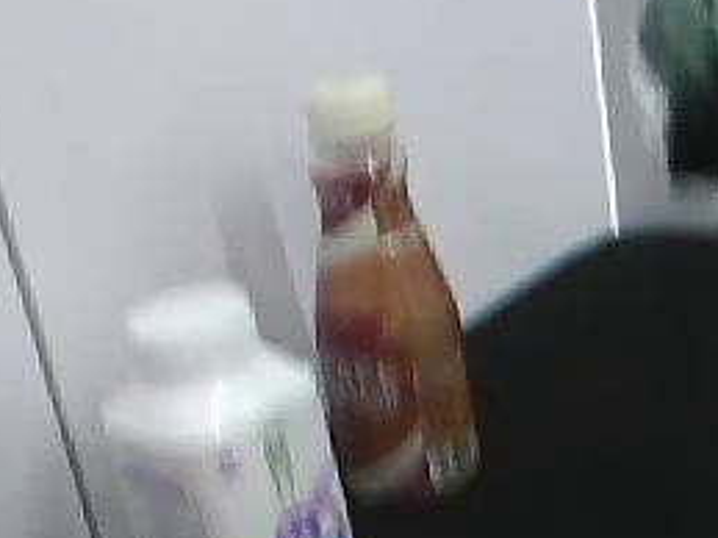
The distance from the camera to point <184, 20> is 564 mm.
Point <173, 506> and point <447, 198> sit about 320 mm from each other.
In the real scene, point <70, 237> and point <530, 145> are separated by 333 mm, point to point.
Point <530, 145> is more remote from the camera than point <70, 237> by 255 mm.
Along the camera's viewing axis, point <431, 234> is 701 mm out.
